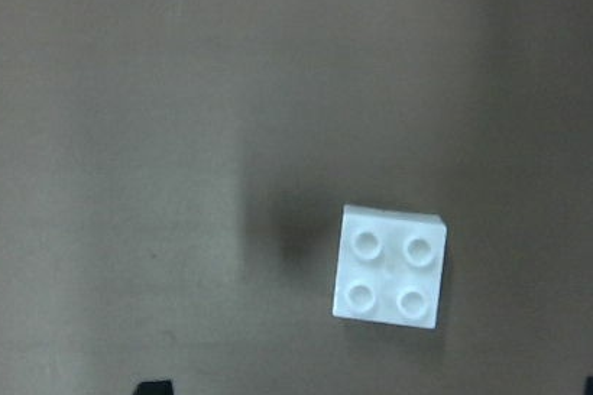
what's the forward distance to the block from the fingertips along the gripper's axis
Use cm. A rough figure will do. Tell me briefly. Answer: Still 4 centimetres.
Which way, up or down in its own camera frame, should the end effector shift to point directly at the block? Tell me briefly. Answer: Shift up, then it points at the block.
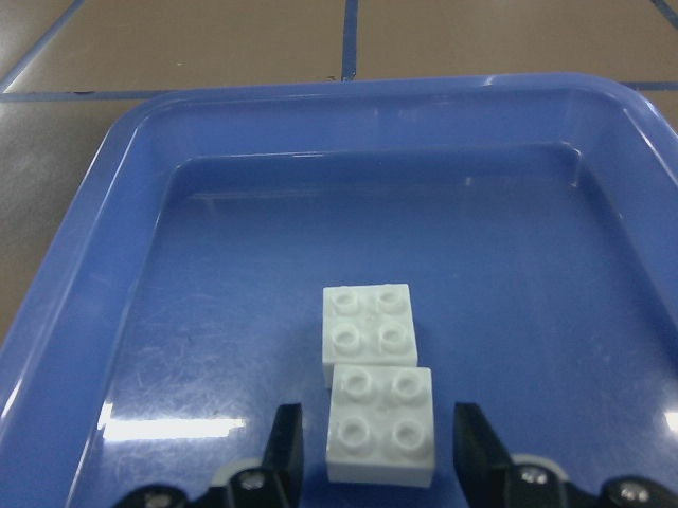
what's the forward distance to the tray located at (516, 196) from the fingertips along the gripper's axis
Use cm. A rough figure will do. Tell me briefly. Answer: Still 9 centimetres.
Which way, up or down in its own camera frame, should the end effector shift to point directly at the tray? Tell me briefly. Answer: Shift up, then it points at the tray.
